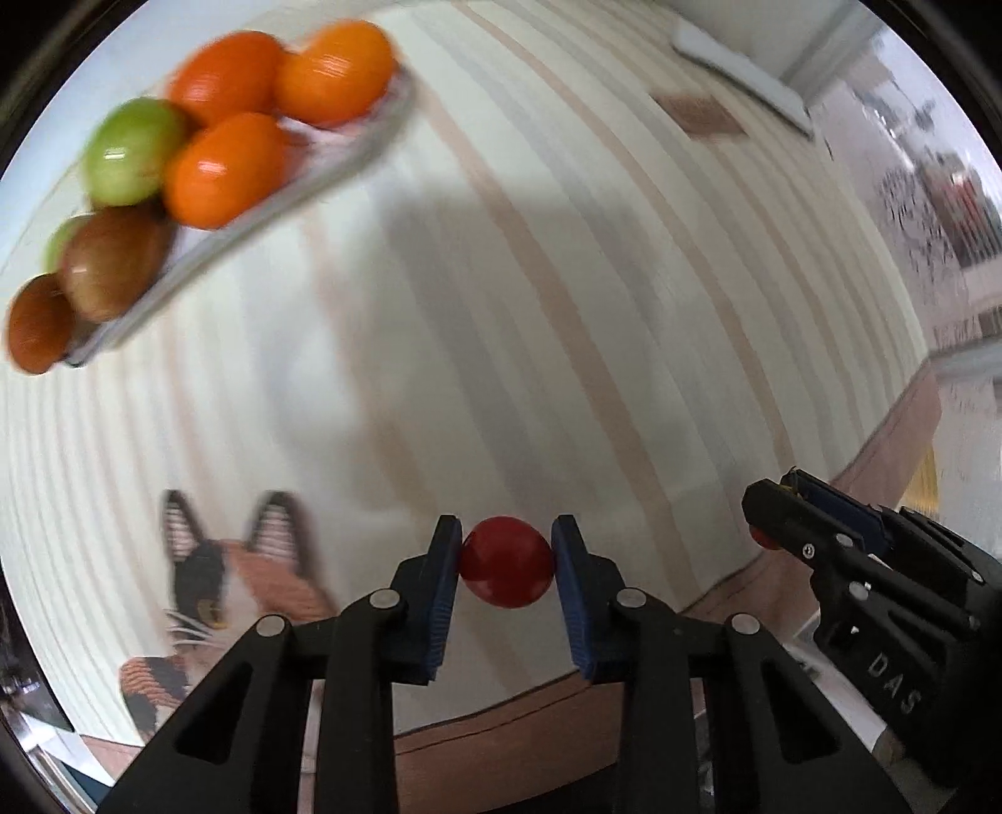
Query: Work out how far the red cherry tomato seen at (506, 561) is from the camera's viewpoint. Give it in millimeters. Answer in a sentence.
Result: The red cherry tomato seen at (506, 561) is at a depth of 98mm.
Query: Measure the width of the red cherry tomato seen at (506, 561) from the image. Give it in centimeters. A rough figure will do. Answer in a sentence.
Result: A gripper closing on the red cherry tomato seen at (506, 561) needs an opening of about 3cm.
